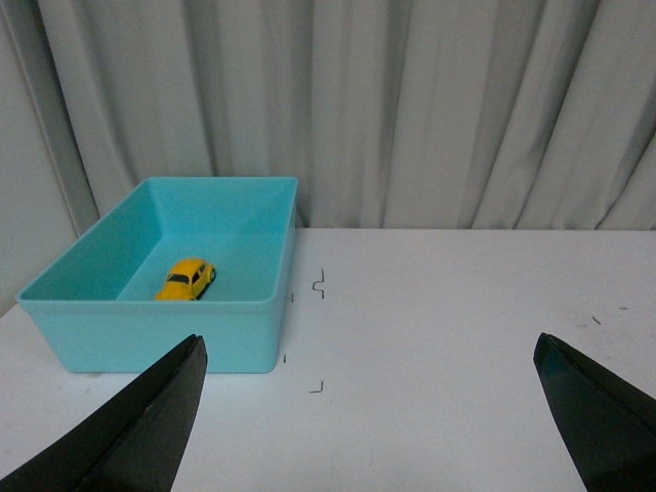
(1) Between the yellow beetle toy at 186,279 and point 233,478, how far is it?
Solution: roughly 23.8 cm
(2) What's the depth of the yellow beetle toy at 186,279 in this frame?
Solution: roughly 49.0 cm
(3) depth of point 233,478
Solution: roughly 33.2 cm
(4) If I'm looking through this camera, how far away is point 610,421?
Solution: roughly 7.7 cm
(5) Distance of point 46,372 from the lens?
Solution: roughly 42.5 cm
